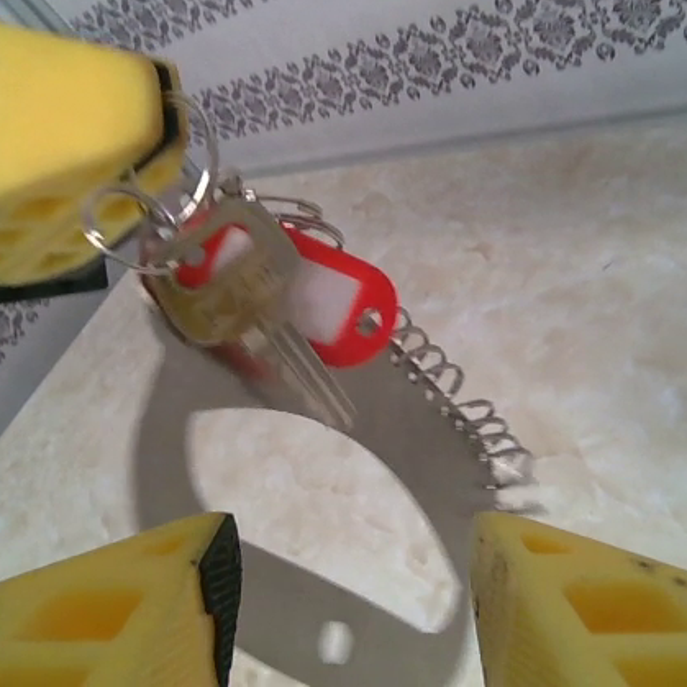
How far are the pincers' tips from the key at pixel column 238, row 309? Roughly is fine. 0.05 m.
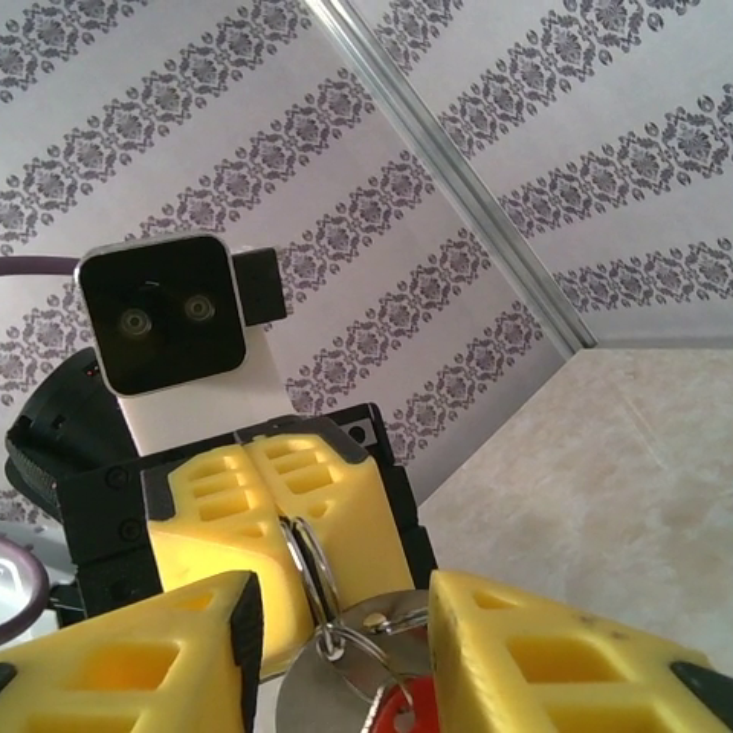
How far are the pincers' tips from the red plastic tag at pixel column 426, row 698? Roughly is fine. 0.02 m.
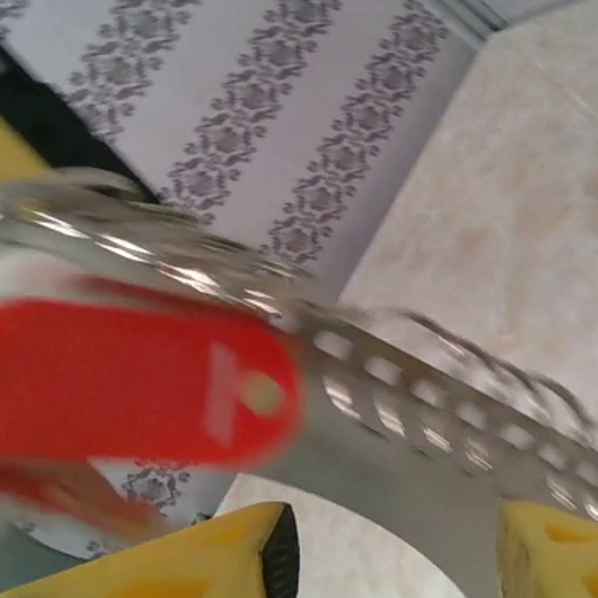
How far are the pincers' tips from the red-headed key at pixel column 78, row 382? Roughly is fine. 0.05 m.
